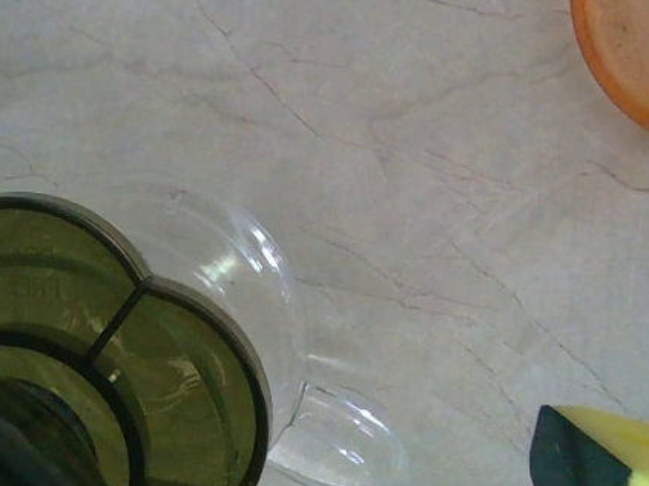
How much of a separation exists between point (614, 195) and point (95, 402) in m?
0.177

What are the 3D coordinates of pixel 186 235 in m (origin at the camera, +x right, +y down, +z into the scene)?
(-0.047, -0.003, 0.200)

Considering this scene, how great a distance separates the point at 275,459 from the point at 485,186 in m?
0.118

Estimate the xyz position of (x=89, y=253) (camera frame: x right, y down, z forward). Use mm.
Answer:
(-40, 2, 100)

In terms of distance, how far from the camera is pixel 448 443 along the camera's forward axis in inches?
8.47

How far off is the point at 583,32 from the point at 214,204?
13.0 centimetres

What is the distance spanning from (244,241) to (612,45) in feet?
0.439

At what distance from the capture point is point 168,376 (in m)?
0.104

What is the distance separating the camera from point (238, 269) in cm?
20.3

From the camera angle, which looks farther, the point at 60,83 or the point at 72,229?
the point at 60,83

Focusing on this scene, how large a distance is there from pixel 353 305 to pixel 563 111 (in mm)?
94

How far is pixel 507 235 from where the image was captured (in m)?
0.207

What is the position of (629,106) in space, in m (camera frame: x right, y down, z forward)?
(0.094, -0.043, 0.193)

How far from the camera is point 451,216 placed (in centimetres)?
20.5

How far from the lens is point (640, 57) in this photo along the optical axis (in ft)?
0.649

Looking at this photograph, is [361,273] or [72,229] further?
[361,273]

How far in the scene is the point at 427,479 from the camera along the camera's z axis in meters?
0.216

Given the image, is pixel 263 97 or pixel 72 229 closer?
pixel 72 229

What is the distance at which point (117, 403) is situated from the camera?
0.338ft

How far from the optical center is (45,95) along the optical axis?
19.2cm
